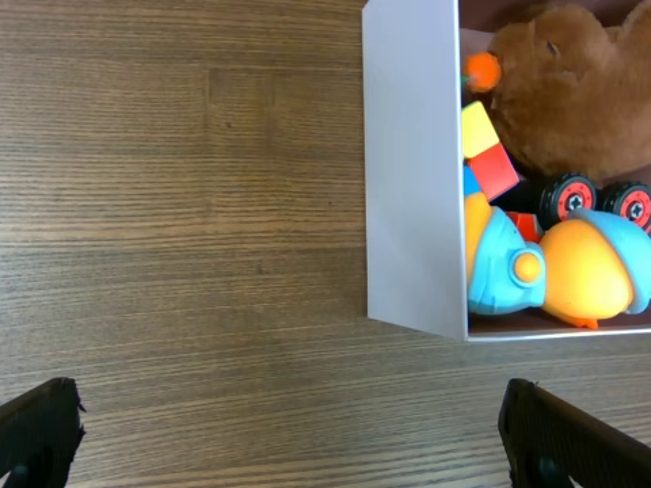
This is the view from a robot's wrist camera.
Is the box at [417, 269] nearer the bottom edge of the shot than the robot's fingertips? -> no
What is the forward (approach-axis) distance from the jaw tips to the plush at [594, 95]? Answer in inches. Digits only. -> 6.6
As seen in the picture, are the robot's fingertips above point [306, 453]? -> yes
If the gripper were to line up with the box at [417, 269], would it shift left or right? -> right
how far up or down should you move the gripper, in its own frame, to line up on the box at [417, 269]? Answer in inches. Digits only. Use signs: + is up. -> -1.1
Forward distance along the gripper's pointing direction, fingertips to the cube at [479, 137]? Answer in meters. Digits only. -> 0.159
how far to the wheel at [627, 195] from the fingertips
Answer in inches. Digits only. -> 9.2
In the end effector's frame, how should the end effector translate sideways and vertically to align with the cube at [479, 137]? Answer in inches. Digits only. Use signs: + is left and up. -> [-3.8, 0.9]
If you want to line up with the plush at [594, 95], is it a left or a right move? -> right
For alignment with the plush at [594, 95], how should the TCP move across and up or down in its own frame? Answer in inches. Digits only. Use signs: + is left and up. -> [-6.2, 1.7]
